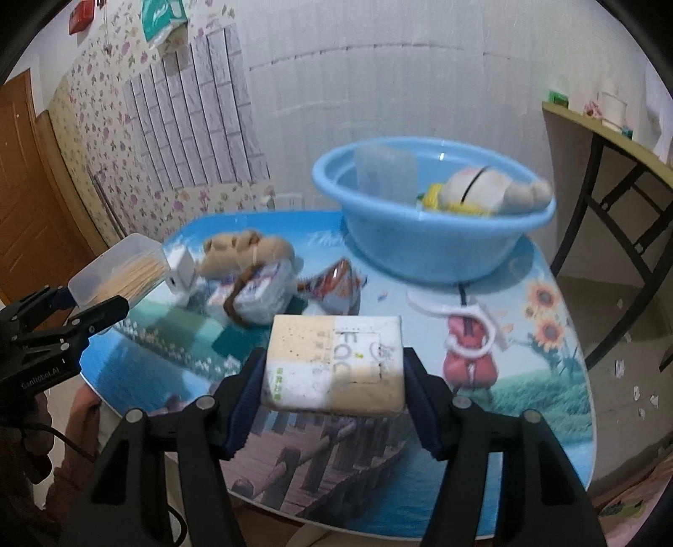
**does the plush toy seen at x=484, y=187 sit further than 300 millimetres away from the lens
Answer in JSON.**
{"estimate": false}

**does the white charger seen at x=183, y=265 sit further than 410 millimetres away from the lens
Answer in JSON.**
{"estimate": false}

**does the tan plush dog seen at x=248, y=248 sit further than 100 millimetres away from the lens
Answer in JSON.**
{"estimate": true}

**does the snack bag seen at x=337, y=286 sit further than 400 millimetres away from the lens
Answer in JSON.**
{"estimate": false}

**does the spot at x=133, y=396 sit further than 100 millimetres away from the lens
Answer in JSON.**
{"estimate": true}

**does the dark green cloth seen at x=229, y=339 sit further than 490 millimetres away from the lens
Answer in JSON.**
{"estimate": false}

